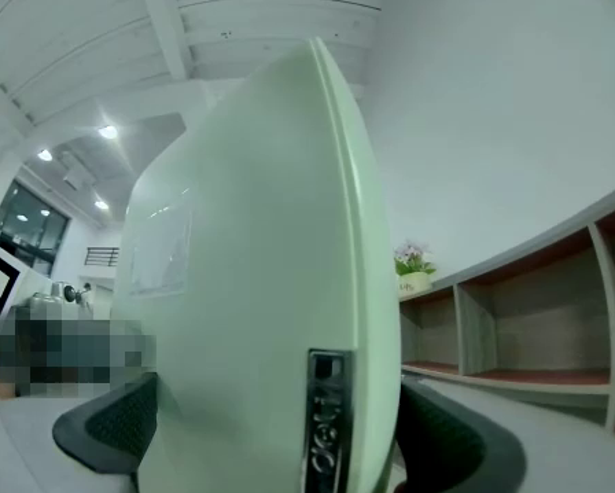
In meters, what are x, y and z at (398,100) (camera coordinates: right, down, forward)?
(0.497, -0.766, 0.977)

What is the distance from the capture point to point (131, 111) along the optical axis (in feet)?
4.296

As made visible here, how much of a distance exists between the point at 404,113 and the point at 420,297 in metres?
0.879

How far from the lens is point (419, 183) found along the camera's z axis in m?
0.839

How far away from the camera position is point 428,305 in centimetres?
71.7

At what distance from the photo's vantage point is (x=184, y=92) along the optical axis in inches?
51.07

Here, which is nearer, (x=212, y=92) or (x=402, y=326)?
(x=402, y=326)

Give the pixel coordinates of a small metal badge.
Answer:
[323,446]

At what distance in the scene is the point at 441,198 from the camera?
70.3 centimetres

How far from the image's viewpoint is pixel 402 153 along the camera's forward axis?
3.158 ft

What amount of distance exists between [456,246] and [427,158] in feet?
1.257

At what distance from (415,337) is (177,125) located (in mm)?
2309

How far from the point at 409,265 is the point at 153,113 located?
2.216 metres

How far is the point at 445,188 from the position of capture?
2.235ft

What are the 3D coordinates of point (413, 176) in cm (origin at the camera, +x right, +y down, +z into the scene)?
(47.1, -31.1, 87.9)

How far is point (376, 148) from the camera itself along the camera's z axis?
124.4 centimetres

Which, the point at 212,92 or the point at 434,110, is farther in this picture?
the point at 212,92
